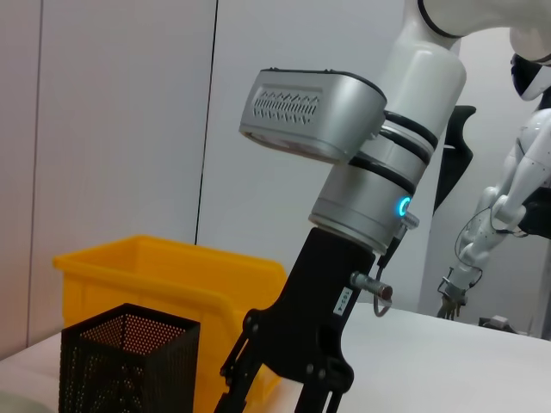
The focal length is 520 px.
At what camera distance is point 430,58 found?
357mm

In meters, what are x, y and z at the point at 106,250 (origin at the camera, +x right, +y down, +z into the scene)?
(-0.172, 0.045, 0.556)

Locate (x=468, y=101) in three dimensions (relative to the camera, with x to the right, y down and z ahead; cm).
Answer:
(90.5, -49.1, 240.7)

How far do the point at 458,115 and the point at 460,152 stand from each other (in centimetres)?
17.1

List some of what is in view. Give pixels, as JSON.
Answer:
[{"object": "mesh cup", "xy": [130, 362]}, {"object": "yellow bin", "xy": [173, 275]}]

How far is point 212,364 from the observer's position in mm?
454

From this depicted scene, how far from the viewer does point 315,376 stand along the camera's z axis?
0.32 m

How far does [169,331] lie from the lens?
16.30 inches

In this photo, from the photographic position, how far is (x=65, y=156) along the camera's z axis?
0.58 m

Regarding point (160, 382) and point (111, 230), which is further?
point (111, 230)

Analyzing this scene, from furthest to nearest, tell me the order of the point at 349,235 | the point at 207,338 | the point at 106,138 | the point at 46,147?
the point at 106,138, the point at 46,147, the point at 207,338, the point at 349,235

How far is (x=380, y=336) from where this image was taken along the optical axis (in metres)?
0.71

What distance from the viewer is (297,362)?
32.9 cm

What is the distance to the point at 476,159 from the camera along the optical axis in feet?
7.99

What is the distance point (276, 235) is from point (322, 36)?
0.34m

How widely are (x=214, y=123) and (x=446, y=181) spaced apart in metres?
1.50

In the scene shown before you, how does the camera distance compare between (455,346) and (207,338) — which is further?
(455,346)

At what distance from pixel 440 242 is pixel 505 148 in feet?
1.69
